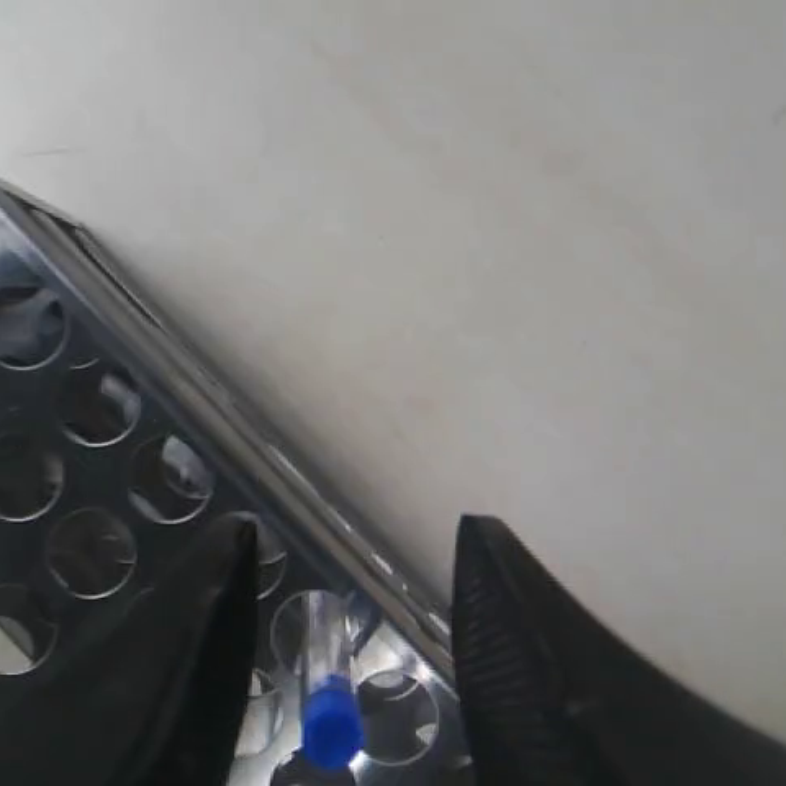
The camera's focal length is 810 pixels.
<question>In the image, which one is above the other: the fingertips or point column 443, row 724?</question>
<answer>the fingertips</answer>
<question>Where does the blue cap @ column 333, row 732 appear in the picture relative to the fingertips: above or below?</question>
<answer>below</answer>
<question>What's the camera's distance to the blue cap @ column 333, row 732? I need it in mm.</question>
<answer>153 millimetres</answer>
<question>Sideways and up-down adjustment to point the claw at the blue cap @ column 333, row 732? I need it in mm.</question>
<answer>left: 5 millimetres and down: 48 millimetres</answer>
